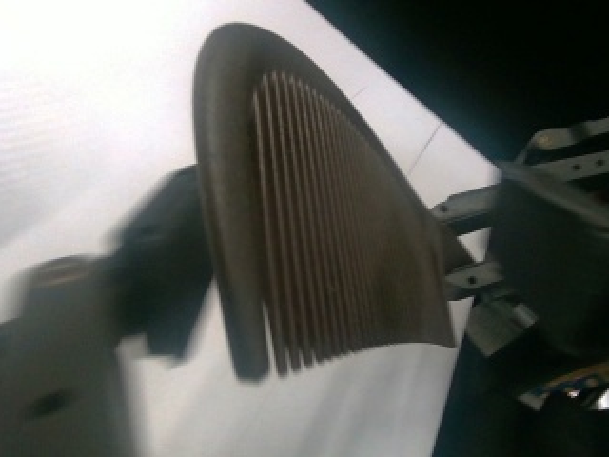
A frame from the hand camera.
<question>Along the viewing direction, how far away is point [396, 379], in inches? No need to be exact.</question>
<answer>Approximately 11 inches</answer>
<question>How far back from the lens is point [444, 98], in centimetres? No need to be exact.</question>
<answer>Approximately 58 centimetres</answer>
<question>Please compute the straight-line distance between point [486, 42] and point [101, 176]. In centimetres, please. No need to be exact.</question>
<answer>Approximately 51 centimetres</answer>
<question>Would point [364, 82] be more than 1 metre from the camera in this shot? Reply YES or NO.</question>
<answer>NO</answer>
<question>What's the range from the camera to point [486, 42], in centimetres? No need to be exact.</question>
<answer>Approximately 54 centimetres</answer>
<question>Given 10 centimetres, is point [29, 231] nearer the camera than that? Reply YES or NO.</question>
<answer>NO</answer>
